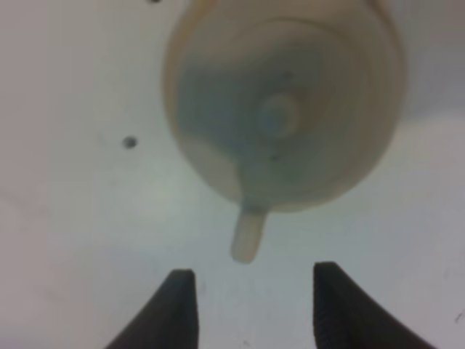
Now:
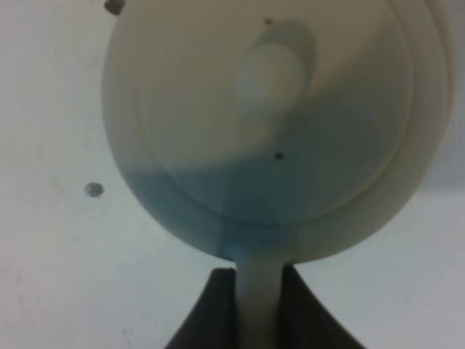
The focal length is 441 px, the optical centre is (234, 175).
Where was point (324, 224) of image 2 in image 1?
[306, 164]
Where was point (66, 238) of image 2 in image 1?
[103, 182]
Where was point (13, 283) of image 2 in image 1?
[60, 221]
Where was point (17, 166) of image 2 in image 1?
[66, 124]
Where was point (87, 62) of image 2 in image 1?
[122, 40]
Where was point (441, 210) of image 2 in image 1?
[398, 153]
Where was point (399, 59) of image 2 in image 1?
[361, 34]
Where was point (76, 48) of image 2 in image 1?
[113, 29]
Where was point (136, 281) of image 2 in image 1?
[159, 217]
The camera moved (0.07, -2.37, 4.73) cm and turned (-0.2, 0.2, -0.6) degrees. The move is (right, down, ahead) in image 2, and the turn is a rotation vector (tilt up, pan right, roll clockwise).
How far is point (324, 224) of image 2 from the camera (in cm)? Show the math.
Match in image 1: (306, 164)
Lens distortion: small
With the camera's turn undone = (306, 164) rotated by (0.2, -0.2, 0.6) degrees = (305, 163)
Shift in y = 163 - 224 = -61 px
Pixels from centre = 163 - 175 = -12 px
Depth = (focal length * move down - pixels from centre * move ahead) / shift = (441 * (-2.37) - (-12) * 4.73) / (-61) = (-1045.17 - (-56.76)) / (-61) = -988.41 / (-61) = 16.2 cm
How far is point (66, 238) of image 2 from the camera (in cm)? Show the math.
Match in image 1: (103, 182)
Lens distortion: small
With the camera's turn undone = (103, 182) rotated by (0.2, -0.2, 0.6) degrees = (101, 179)
Shift in y = 179 - 238 = -59 px
Pixels from centre = 179 - 175 = 4 px
Depth = (focal length * move down - pixels from centre * move ahead) / shift = (441 * (-2.37) - 4 * 4.73) / (-59) = (-1045.17 - 18.92) / (-59) = -1064.09 / (-59) = 18.0 cm
